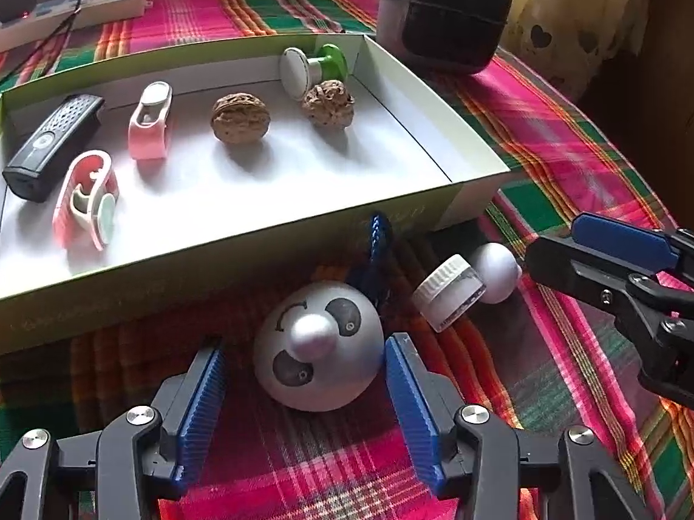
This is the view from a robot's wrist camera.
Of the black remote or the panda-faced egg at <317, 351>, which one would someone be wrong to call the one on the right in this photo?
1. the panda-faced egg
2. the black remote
2
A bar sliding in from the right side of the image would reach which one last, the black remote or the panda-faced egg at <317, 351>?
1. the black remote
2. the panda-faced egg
1
